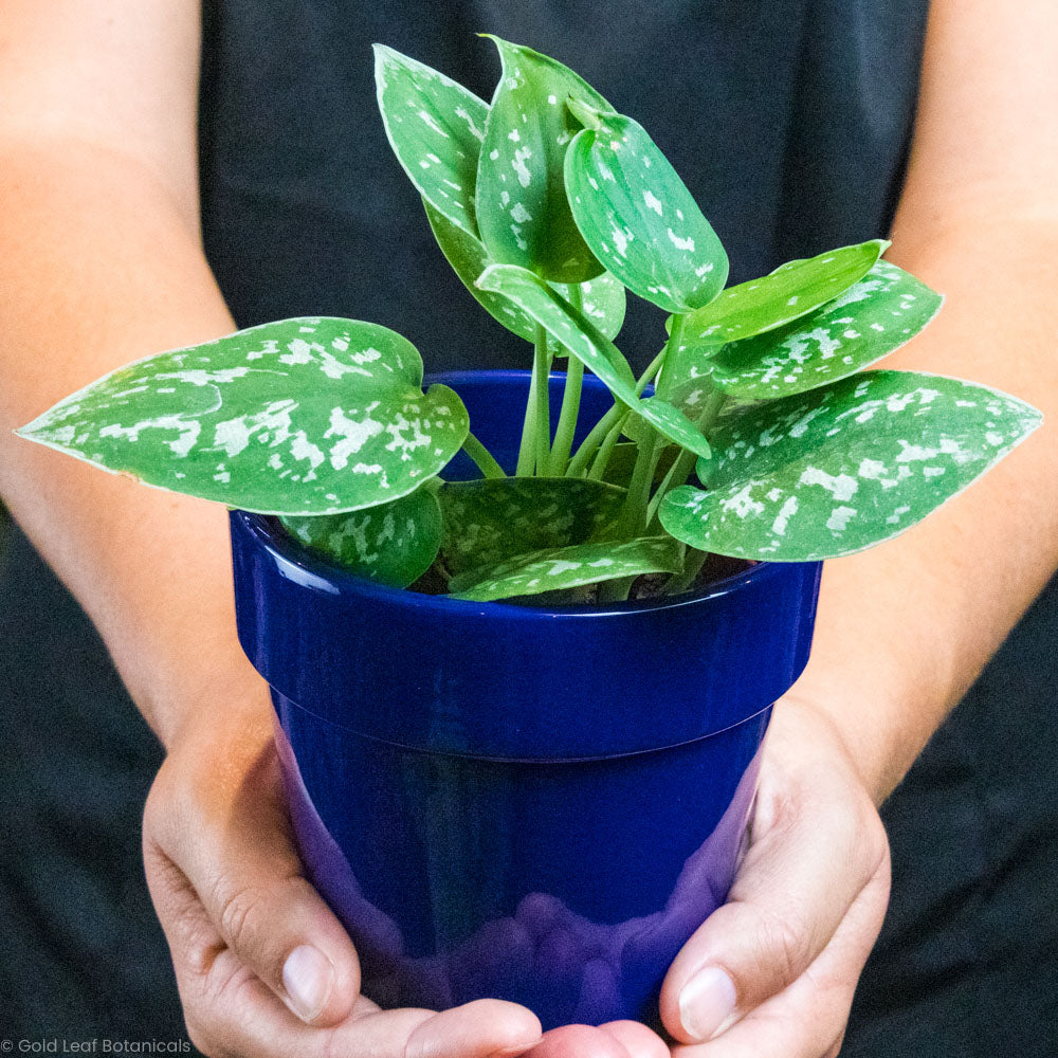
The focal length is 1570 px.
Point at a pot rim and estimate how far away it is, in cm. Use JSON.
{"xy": [452, 605], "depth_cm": 31.3}
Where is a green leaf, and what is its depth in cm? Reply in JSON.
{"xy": [269, 418], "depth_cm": 30.4}
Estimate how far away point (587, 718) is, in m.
0.322
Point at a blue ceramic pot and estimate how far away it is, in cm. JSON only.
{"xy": [517, 759], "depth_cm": 32.4}
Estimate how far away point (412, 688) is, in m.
0.321
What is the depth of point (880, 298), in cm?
33.3
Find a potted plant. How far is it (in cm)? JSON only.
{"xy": [560, 513], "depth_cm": 34.4}
